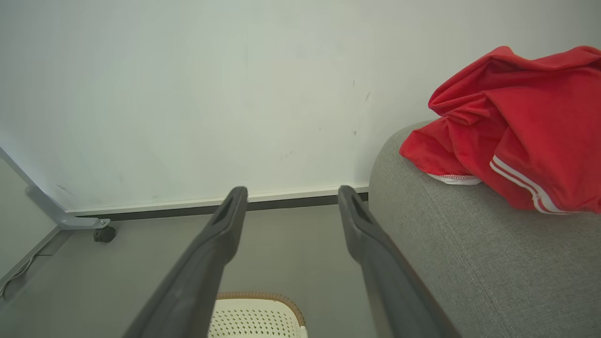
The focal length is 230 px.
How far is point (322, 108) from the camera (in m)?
0.56
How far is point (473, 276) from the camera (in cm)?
22.4
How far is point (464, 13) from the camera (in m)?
0.42
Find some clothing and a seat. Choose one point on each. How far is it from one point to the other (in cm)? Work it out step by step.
Clothing: pixel (517, 132), depth: about 19.5 cm
Seat: pixel (469, 262), depth: about 23.2 cm
Gap in the image plane: about 13.0 cm
Depth gap = 23.2 - 19.5 = 3.7 cm
Straight-line distance = sqrt(gap in the image plane^2 + depth gap^2) = sqrt(13.0^2 + 3.7^2) = 13.5 cm
